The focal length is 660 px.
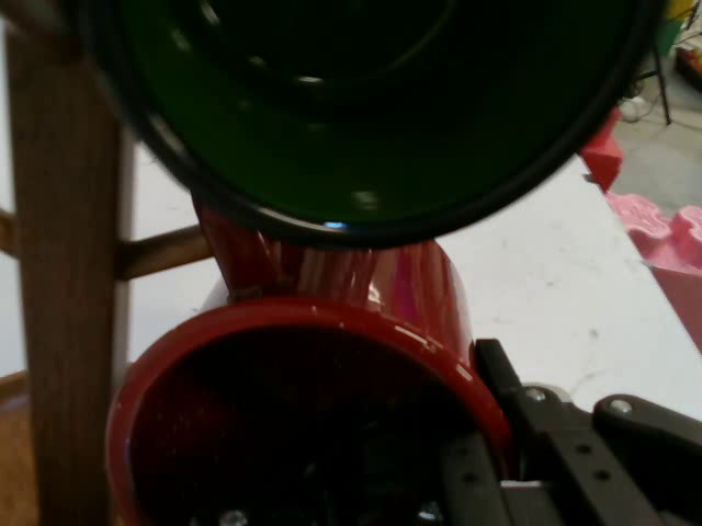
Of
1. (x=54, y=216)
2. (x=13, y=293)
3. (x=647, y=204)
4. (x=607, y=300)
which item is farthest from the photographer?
(x=647, y=204)

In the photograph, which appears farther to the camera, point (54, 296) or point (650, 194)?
point (650, 194)

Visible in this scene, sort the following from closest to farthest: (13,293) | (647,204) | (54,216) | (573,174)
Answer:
(54,216), (13,293), (573,174), (647,204)

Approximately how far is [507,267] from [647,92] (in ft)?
8.572

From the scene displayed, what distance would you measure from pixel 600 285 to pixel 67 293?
386mm

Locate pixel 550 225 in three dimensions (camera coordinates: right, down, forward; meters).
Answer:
(0.154, -0.029, 0.518)

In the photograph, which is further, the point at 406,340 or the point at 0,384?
the point at 0,384

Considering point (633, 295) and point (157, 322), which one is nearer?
point (157, 322)

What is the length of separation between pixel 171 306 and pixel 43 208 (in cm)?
22.6

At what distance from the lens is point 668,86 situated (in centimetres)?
290.9

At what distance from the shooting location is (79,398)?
183 mm

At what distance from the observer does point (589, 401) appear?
0.370 meters

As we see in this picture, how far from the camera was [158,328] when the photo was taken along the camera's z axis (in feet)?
1.165

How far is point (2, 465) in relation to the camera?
266 mm

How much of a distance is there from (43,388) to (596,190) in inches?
19.98

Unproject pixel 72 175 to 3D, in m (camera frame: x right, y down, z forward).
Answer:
(-0.060, -0.019, 0.144)

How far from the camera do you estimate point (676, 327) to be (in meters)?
0.441

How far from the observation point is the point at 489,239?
0.485 m

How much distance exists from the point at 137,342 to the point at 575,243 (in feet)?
1.066

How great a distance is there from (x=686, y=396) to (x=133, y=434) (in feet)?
1.138

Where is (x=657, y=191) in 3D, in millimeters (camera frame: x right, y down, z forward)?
(936, -218, 2050)

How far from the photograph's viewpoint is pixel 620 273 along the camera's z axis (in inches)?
18.95

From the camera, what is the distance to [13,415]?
28.7 cm
